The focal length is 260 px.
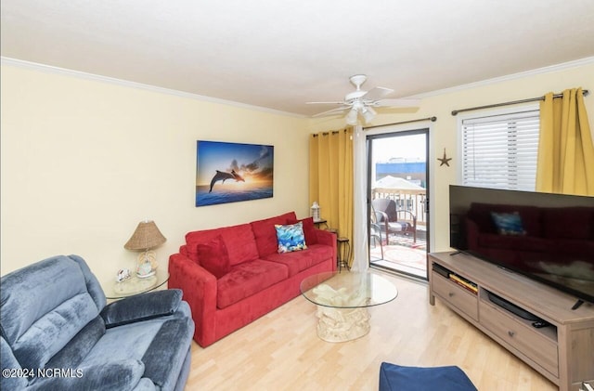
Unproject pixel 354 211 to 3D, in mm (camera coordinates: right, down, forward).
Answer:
(831, 230, 3732)

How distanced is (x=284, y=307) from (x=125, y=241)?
174 cm

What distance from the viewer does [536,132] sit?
2434mm

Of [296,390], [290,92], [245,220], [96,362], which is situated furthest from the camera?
[245,220]

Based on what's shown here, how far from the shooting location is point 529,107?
2.45 metres

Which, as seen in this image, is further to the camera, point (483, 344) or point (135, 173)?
point (135, 173)

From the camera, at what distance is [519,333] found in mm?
1819

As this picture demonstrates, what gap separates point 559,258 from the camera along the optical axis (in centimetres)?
184

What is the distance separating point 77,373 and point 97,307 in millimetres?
697

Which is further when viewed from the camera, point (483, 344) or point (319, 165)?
point (319, 165)

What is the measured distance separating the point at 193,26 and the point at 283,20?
57cm

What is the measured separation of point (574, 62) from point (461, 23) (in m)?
1.47

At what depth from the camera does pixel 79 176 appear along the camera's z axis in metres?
2.24

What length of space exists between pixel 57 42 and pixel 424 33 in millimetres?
2504

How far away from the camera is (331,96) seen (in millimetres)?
3109

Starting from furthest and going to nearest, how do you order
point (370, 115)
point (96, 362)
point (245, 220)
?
point (245, 220), point (370, 115), point (96, 362)

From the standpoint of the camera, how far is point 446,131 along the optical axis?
2979 mm

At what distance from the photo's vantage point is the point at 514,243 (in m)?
2.13

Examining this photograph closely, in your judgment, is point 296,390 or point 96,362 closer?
point 96,362

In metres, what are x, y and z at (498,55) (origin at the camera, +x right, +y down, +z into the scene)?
(1.64, -1.14, 2.09)

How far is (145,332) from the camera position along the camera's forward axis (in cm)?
166

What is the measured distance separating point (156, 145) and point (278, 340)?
2.26 meters

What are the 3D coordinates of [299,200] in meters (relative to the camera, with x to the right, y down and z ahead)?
(0.04, 0.08, 4.26)
